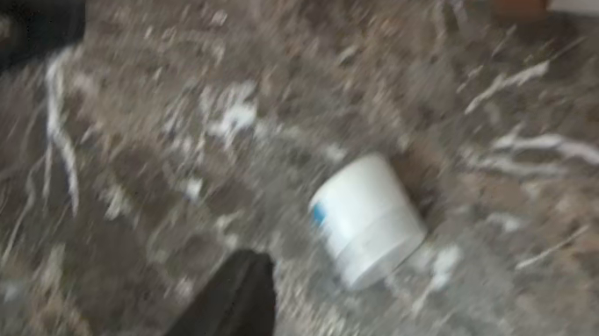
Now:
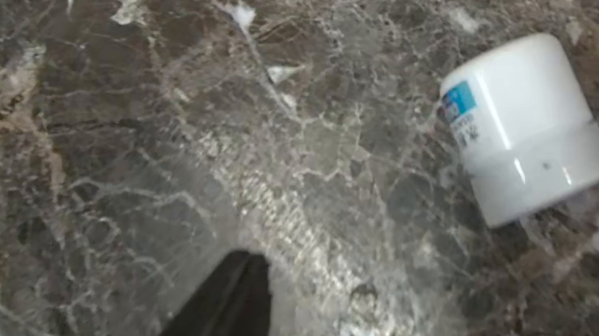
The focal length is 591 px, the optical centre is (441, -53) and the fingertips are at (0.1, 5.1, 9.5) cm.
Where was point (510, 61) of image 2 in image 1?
[345, 179]
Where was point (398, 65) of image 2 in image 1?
[298, 195]
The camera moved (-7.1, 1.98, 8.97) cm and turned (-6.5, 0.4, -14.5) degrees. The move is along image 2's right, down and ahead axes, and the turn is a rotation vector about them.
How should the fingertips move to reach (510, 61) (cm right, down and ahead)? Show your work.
In image 1: (345, 179)
Lens distortion: small
With the camera's turn undone = (345, 179) rotated by (6.5, -0.4, 14.5) degrees = (299, 75)
Shift in x = 299 − 510 = -211 px
Pixels from centre = 299 − 441 = -142 px
Depth = (focal length × move right − pixels from centre × move ahead) ÷ shift = (591 × (-7.1) − (-142) × 8.97) ÷ (-211) = (-4196.1 − (-1273.74)) ÷ (-211) = -2922.36 ÷ (-211) = 13.9 cm
Right of the camera ≈ 1.6 cm
Down from the camera ≈ 2.5 cm
From the fingertips = (right, down, depth) − fingertips = (1.6, 2.5, 13.9) − (0.1, 5.1, 9.5) = (1.5, -2.6, 4.4) cm
Between the fingers? no
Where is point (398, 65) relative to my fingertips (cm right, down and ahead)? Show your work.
In image 1: (298, 195)
Lens distortion: small
With the camera's turn undone = (298, 195) rotated by (6.5, -0.4, 14.5) degrees = (252, 79)
Shift in x = 252 − 398 = -146 px
Pixels from centre = 252 − 441 = -189 px
Depth = (focal length × move right − pixels from centre × move ahead) ÷ shift = (591 × (-7.1) − (-189) × 8.97) ÷ (-146) = (-4196.1 − (-1695.33)) ÷ (-146) = -2500.77 ÷ (-146) = 17.1 cm
Right of the camera ≈ -1.2 cm
Down from the camera ≈ 3.2 cm
From the fingertips = (right, down, depth) − fingertips = (-1.2, 3.2, 17.1) − (0.1, 5.1, 9.5) = (-1.3, -1.9, 7.6) cm
Between the fingers? no
